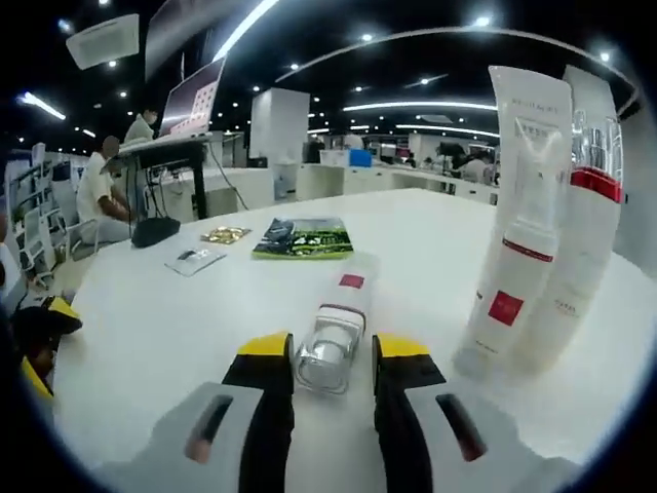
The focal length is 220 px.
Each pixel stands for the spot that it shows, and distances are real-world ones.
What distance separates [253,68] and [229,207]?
318.9cm

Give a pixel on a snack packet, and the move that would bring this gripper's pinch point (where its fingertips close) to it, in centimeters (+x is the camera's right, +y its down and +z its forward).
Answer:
(228, 234), offset (-17.0, -6.5, 17.6)

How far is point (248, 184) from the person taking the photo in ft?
5.987

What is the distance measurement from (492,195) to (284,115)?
13.798 ft

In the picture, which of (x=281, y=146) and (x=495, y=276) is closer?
(x=495, y=276)

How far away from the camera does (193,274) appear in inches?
7.76

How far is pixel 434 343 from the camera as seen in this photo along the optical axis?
0.435 feet

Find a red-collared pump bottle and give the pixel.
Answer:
[587, 257]

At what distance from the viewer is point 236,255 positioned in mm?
246

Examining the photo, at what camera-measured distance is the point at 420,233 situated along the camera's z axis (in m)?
0.367

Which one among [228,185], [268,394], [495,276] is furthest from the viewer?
[228,185]

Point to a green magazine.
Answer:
[303, 236]

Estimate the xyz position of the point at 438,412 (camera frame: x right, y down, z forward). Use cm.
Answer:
(3.2, 5.2, 4.4)

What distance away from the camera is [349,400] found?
0.094m

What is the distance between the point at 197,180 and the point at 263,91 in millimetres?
4731

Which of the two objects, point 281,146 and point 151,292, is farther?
point 281,146

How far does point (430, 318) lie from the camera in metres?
0.160

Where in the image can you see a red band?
(528, 252)

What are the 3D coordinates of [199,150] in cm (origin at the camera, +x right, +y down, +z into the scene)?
(-44.1, -30.0, 57.5)

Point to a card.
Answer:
(193,260)

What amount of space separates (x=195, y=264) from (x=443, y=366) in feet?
0.851

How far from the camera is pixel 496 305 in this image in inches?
3.09

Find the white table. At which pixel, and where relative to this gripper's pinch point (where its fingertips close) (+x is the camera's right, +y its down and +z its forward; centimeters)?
[185,329], offset (-12.3, 1.1, -0.2)
